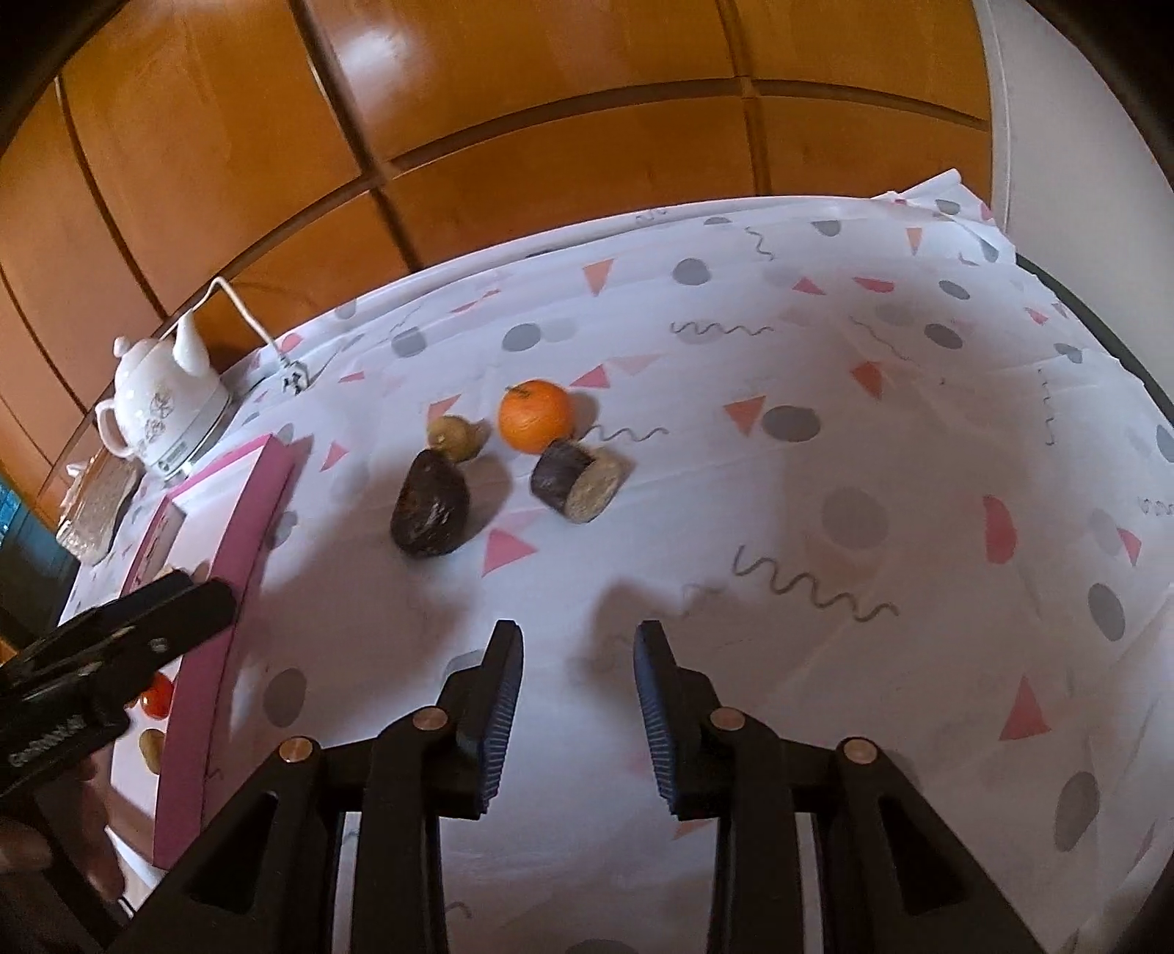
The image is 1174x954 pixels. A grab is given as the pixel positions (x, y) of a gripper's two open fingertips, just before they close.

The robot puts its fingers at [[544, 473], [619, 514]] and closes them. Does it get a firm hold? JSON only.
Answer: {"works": true}

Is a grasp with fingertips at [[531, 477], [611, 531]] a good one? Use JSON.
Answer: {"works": true}

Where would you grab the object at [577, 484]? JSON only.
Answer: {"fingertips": [[539, 563], [627, 441]]}

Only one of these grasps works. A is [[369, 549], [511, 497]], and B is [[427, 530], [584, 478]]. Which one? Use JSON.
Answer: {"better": "A", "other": "finger_hits_object"}

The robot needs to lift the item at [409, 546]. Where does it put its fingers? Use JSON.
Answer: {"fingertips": [[382, 562], [491, 478]]}

